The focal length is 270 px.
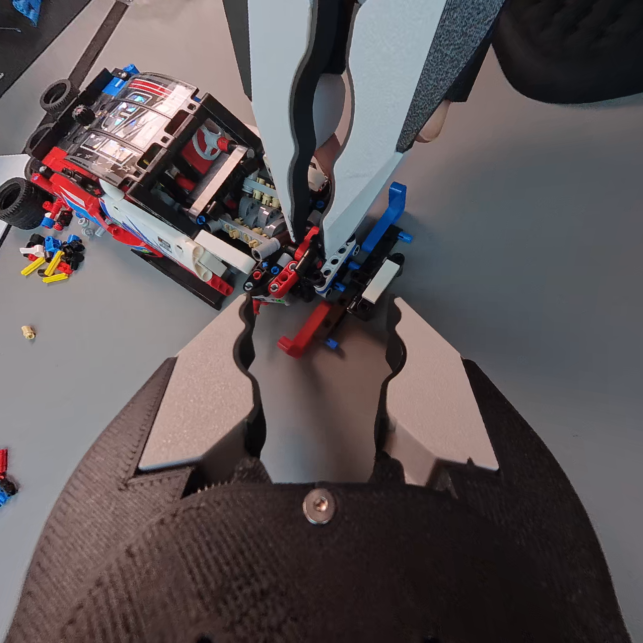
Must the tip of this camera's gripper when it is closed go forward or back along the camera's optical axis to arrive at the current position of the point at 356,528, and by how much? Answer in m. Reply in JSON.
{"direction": "back", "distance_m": 0.105}

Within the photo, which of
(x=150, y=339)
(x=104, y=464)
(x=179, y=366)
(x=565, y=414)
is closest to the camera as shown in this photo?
(x=104, y=464)

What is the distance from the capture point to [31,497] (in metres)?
0.181

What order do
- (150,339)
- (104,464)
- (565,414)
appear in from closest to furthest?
1. (104,464)
2. (565,414)
3. (150,339)

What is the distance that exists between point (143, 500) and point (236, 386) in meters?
0.032

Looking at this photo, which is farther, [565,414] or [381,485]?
[565,414]

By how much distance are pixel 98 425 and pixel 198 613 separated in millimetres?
202

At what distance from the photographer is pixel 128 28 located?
0.326m

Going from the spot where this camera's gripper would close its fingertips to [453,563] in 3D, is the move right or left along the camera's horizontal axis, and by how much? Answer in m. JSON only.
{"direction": "right", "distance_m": 0.021}

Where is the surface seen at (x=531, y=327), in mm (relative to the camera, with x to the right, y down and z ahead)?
(111, 3, 142)

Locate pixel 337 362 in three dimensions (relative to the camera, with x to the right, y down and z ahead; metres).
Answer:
(0.010, 0.024, 0.161)

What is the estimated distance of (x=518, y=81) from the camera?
7.07 inches

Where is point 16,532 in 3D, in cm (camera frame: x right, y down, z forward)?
(-19.9, 13.8, 17.6)

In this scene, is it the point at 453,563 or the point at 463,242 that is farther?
the point at 463,242

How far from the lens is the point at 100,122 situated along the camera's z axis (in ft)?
0.540

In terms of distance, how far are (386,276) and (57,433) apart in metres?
0.249

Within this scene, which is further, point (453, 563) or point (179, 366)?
point (179, 366)

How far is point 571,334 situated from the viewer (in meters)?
0.137

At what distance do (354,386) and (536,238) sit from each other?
0.134 metres

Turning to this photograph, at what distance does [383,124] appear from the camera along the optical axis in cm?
9.3

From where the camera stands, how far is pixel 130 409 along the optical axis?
72 millimetres

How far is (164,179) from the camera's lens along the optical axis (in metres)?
0.154

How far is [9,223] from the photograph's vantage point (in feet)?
0.823

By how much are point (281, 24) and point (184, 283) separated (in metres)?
0.154

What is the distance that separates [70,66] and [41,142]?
9.72 inches

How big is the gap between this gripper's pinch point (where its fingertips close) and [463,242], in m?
0.093

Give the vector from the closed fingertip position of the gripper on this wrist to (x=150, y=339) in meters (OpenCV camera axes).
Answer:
(-0.124, 0.027, 0.043)
